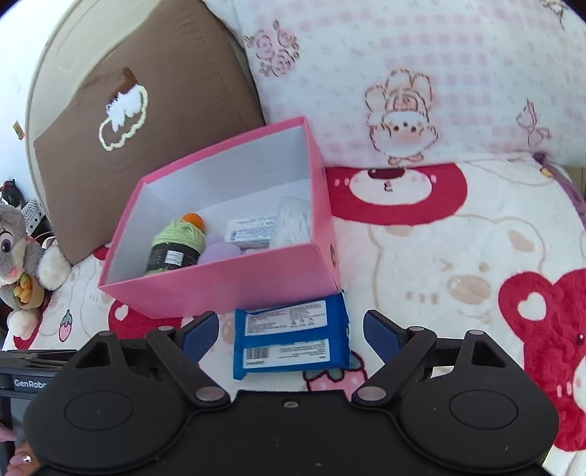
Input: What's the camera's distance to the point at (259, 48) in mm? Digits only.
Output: 284
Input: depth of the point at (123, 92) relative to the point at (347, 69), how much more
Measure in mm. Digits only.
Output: 47
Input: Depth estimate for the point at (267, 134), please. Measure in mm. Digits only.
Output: 342
